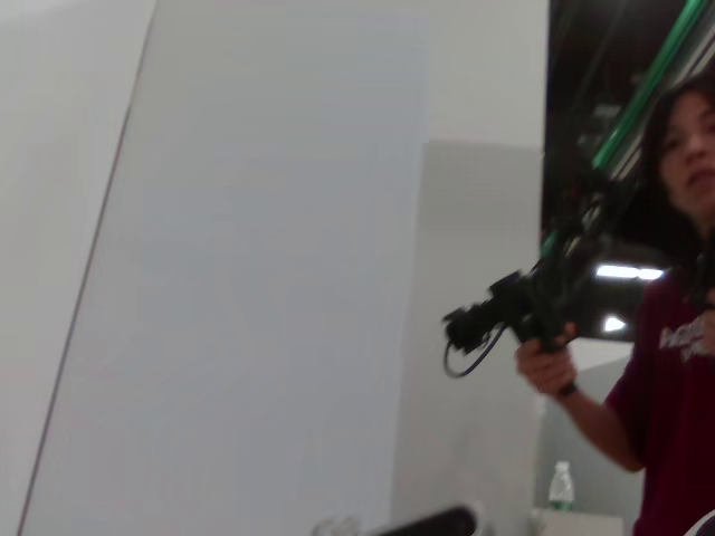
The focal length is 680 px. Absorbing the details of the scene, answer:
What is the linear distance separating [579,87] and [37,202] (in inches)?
235.50

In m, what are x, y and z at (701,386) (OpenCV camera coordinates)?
(0.538, 0.177, 1.055)

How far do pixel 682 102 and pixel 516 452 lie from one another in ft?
3.405

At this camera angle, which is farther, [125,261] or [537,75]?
[537,75]

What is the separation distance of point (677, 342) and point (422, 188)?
1.127m

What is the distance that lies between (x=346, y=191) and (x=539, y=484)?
1.489 metres

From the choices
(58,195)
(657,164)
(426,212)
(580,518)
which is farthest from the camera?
(426,212)

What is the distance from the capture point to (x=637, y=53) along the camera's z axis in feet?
17.981

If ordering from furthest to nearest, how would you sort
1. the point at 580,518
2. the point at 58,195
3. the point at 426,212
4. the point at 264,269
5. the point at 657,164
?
1. the point at 426,212
2. the point at 580,518
3. the point at 657,164
4. the point at 264,269
5. the point at 58,195

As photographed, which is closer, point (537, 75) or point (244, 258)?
point (244, 258)

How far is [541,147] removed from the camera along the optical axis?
2.201 meters

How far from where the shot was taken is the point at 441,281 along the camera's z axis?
202.3cm

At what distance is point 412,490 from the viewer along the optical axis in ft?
5.859

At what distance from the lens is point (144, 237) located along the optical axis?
838mm

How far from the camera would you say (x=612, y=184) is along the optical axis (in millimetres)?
1358

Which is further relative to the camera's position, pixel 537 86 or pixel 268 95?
pixel 537 86

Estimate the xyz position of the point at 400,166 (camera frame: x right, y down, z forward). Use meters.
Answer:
(0.067, -0.140, 0.906)

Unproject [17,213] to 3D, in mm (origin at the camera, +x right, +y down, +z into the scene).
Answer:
(-323, -57, 668)

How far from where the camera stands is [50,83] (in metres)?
0.700

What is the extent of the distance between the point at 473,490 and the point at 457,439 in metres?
0.134

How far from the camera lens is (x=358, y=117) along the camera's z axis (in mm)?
923

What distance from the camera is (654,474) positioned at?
1.119 meters

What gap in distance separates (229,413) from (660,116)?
892 mm
